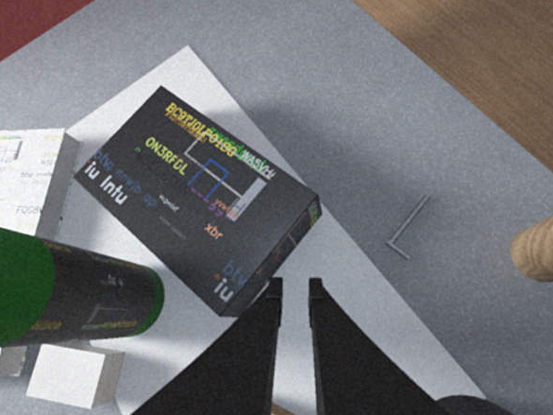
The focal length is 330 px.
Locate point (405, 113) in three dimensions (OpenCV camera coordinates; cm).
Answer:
(11.6, -8.4, 29.2)

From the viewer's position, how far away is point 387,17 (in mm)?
1092

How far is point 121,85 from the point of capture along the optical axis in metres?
0.369

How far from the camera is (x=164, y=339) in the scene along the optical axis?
269 millimetres

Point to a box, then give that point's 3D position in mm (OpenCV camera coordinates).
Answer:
(200, 200), at (-57, -5, 250)

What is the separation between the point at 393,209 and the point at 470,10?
3.685 feet

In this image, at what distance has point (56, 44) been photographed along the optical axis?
16.12 inches

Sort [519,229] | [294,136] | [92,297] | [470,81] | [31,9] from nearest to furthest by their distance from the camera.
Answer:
[92,297] < [519,229] < [294,136] < [31,9] < [470,81]

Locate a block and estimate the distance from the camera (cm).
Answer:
[76, 374], 24.8 cm

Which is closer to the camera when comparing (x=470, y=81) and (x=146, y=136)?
(x=146, y=136)

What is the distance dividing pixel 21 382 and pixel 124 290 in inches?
5.89

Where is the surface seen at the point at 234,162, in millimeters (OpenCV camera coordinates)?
(-32, -35, 255)

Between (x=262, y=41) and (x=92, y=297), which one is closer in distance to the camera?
(x=92, y=297)

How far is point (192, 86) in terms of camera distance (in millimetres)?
348

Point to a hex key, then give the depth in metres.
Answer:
(404, 227), 0.256 metres

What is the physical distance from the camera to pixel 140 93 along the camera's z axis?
1.176 feet

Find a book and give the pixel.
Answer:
(12, 198)

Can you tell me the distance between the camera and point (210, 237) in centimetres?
23.9

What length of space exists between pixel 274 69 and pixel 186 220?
0.606 ft

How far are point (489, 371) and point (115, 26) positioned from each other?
1.638 ft

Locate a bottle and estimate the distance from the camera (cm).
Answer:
(44,291), 17.1 cm

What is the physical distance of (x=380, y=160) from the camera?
0.927ft
